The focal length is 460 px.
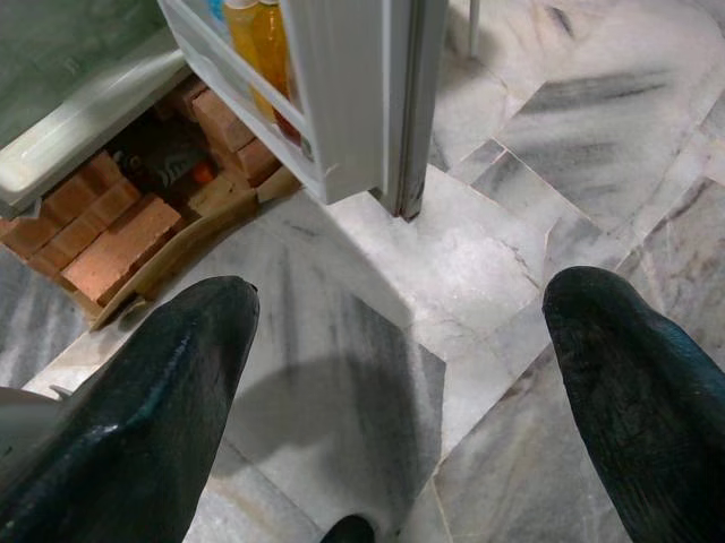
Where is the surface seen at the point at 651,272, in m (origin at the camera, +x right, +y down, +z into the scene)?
(0.518, 0.008, 0.816)

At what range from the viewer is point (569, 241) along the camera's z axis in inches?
33.15

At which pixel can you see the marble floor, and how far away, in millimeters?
(375, 284), 813 millimeters

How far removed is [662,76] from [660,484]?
1199 mm

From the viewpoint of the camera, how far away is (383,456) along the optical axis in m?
0.695

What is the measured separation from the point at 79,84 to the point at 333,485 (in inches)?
27.38

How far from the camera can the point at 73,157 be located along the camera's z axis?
0.612m

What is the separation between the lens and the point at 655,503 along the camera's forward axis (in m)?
0.068

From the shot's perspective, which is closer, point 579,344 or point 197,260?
point 579,344

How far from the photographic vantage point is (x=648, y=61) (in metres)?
1.015

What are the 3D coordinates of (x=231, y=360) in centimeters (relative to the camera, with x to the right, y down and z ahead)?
(-2.5, 1.8, 8.7)

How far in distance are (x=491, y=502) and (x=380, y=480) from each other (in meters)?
0.163

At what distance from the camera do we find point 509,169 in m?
0.909

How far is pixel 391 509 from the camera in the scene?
0.664 meters

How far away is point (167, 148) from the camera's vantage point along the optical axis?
92.1 cm

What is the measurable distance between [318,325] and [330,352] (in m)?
0.052

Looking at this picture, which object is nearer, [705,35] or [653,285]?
[653,285]

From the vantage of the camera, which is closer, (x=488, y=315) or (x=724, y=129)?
(x=488, y=315)
